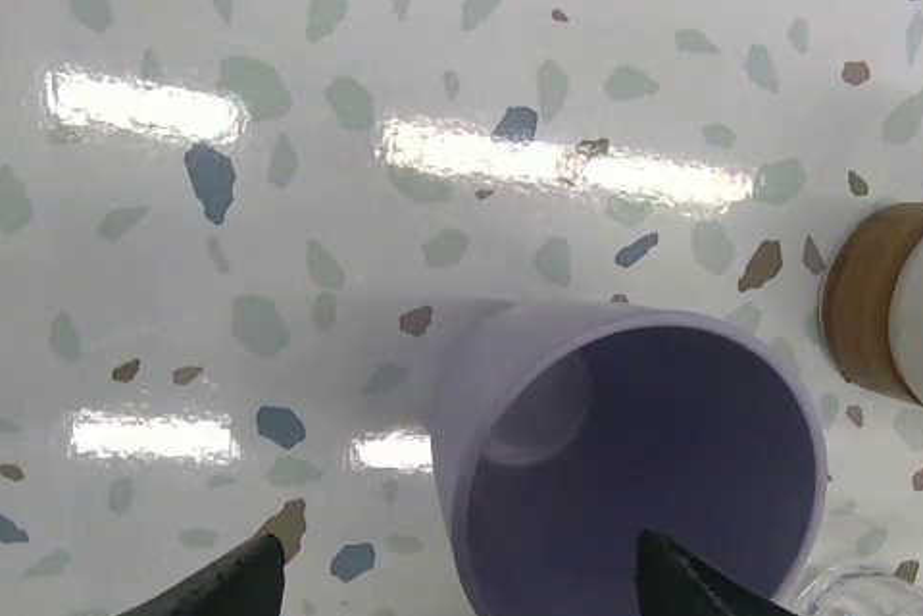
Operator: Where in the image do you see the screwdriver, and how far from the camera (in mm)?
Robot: The camera can't see the screwdriver from here.
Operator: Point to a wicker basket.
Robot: This image doesn't seem to have a wicker basket in it.
Operator: Can you tell me the distance from the gripper's fingers to the lavender cup at (625,491)? In mm, please. Use a full sentence.
Robot: From the fingertips, the distance to the lavender cup at (625,491) comes to 80 millimetres.
